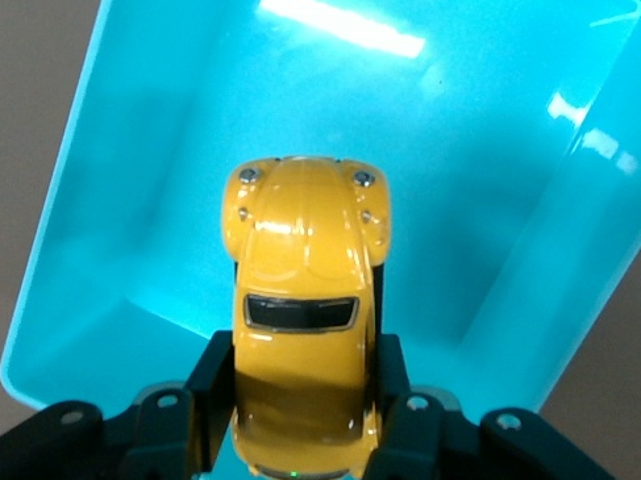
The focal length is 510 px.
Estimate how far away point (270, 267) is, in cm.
13.4
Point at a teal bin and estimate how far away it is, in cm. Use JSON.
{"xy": [521, 37], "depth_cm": 28.5}
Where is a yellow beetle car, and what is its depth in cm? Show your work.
Pixel: (304, 220)
Edges: (234, 323), (377, 323)
Size in the image = 377 - 234 = 143 px
True size ≈ 3.9 cm
Distance from the camera = focal length × true size / size in the image = 510 × 3.9 / 143 = 13.9 cm
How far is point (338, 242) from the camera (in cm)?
13.4
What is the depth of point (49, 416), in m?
0.11
